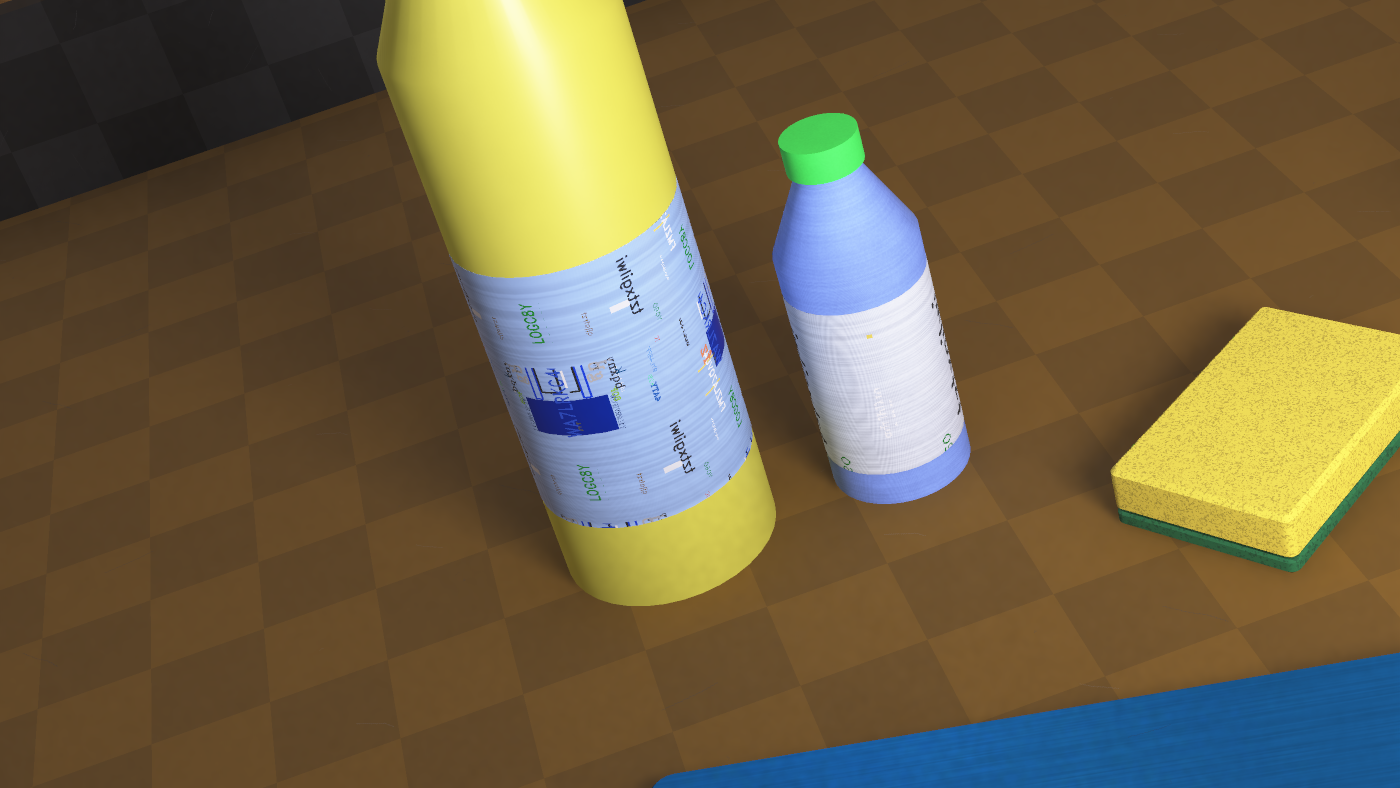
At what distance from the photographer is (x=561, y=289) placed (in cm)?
74.5

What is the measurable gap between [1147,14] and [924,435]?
40.3 cm

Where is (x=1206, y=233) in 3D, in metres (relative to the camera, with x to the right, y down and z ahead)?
(0.225, -0.071, 0.940)

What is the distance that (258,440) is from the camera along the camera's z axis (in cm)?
100.5

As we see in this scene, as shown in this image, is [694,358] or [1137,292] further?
[1137,292]

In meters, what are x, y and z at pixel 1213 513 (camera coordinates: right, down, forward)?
(0.184, 0.043, 0.756)

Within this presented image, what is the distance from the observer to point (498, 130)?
0.710m

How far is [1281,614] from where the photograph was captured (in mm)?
733

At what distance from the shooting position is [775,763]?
2.363 feet

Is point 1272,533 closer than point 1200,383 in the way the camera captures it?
Yes

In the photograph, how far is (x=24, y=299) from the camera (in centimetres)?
119.7

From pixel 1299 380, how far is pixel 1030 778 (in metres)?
0.207

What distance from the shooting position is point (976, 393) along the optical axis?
2.907 ft

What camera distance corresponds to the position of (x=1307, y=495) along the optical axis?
74.2cm

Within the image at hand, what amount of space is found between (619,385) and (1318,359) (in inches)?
10.48

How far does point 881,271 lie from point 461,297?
0.342m

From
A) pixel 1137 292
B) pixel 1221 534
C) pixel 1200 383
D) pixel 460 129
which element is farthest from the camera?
pixel 1137 292
